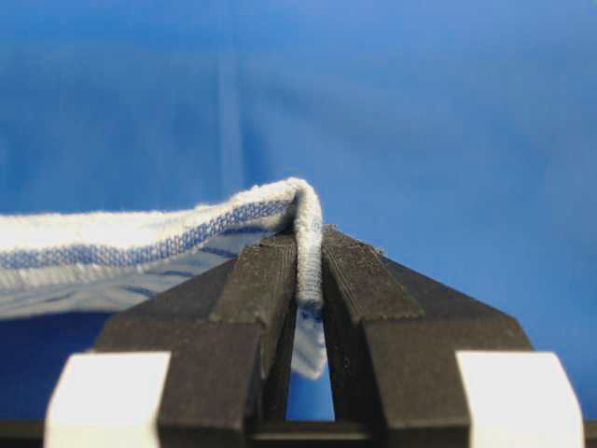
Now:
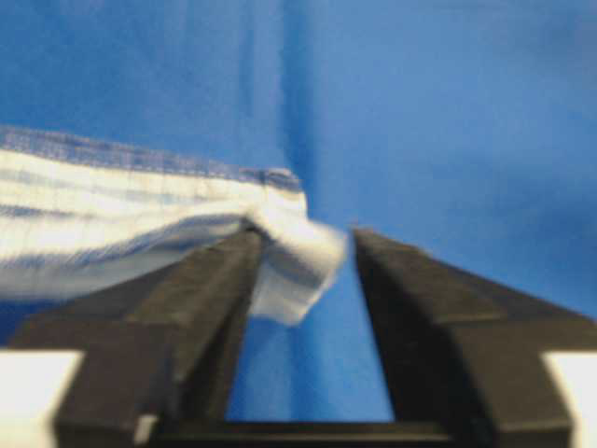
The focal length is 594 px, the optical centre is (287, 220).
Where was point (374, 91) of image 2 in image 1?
hidden
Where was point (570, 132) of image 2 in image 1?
[554, 293]
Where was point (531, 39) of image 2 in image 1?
[504, 199]
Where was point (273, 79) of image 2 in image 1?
hidden
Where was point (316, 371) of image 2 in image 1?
out of view
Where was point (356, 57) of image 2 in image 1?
hidden
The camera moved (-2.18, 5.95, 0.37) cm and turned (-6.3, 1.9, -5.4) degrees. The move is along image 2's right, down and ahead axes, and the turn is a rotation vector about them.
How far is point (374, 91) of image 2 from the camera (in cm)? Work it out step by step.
In image 1: hidden, so can't triangulate
Depth by eye: about 28.1 cm
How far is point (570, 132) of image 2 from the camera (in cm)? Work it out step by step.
In image 1: (554, 293)
Lens distortion: small
Corrected for the turn = (554, 293) rotated by (6.3, -1.9, 5.4) degrees = (523, 250)
Disparity in y = 250 - 132 = 118 px
Pixels from centre = 250 - 220 = 30 px
Depth = (focal length * move down - pixels from centre * move ahead) / disparity = (594 * 5.95 - 30 * 0.37) / 118 = (3534.3 - 11.1) / 118 = 3523.2 / 118 = 29.9 cm
